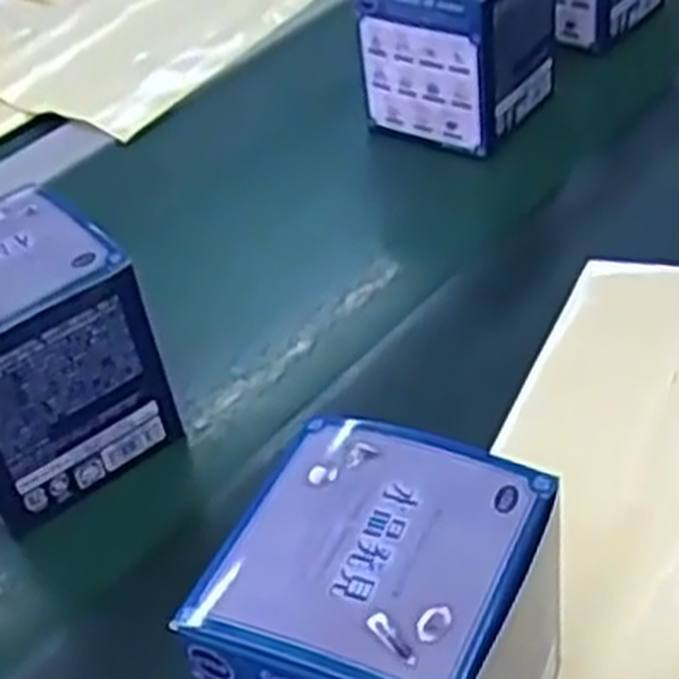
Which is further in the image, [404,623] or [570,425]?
[570,425]

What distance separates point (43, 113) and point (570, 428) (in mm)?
419

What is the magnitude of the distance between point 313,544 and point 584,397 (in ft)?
0.572

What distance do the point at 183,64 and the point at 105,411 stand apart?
323 millimetres

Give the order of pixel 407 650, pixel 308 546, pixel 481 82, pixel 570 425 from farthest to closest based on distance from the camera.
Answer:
pixel 481 82
pixel 570 425
pixel 308 546
pixel 407 650

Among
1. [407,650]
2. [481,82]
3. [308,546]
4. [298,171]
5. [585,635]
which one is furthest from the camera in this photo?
[298,171]

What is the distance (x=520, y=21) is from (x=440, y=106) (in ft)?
0.200

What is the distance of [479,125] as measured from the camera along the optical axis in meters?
0.591

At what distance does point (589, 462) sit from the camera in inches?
16.23

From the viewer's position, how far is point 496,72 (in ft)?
1.891

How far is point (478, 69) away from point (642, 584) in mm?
296

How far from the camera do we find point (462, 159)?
609 millimetres

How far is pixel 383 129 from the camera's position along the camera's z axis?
0.636 meters

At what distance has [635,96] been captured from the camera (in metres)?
0.626

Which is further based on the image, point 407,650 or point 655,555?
point 655,555

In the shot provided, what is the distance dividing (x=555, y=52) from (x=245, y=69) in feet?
0.595

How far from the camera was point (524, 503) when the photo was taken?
11.80 inches

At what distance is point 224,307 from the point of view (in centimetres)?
68.1

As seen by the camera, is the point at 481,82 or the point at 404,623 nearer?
the point at 404,623

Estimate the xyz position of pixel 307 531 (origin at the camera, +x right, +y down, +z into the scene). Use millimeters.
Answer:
(-9, 52, 299)

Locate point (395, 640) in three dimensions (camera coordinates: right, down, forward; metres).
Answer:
(0.014, 0.074, 0.270)

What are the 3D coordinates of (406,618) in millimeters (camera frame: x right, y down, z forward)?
(17, 70, 275)

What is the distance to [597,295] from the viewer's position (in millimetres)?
470
